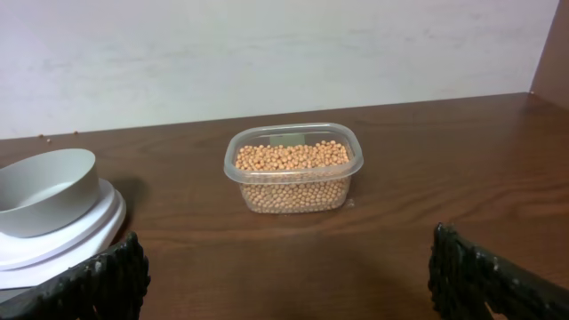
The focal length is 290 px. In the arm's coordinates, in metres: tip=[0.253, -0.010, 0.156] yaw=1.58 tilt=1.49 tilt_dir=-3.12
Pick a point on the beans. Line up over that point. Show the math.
Beans: pixel (292, 158)
Where the gripper would land: below the picture
Offset right in the picture ≈ 0.001 m
Offset up in the picture ≈ 0.244 m
Picture right, in the arm's axes = (cos(yaw), sin(yaw)) = (cos(1.58), sin(1.58)) = (-0.009, 1.000)
Picture up, in the arm's axes = (-sin(yaw), cos(yaw)) = (-1.000, -0.009)
Move = offset right × picture right + offset up × picture up = 0.001 × (-0.009, 1.000) + 0.244 × (-1.000, -0.009) = (-0.244, -0.001) m
Target = tip + move = (0.253, -0.010) + (-0.244, -0.001) = (0.009, -0.011) m
Distance to move = √((-0.244)² + (-0.001)²) = 0.244 m
Lined up already (within 0.02 m)? 0.244 ≥ 0.02, so no
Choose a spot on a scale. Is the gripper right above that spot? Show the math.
Scale: pixel (76, 236)
Where the gripper would land: below the picture
Offset right in the picture ≈ -0.228 m
Offset up in the picture ≈ 0.153 m
Picture right, in the arm's axes = (cos(yaw), sin(yaw)) = (cos(1.58), sin(1.58)) = (-0.009, 1.000)
Picture up, in the arm's axes = (-sin(yaw), cos(yaw)) = (-1.000, -0.009)
Move = offset right × picture right + offset up × picture up = -0.228 × (-0.009, 1.000) + 0.153 × (-1.000, -0.009) = (-0.151, -0.229) m
Target = tip + move = (0.253, -0.010) + (-0.151, -0.229) = (0.102, -0.239) m
Distance to move = √((-0.151)² + (-0.229)²) = 0.274 m
Lined up (within 0.02 m)? 0.274 ≥ 0.02, so no
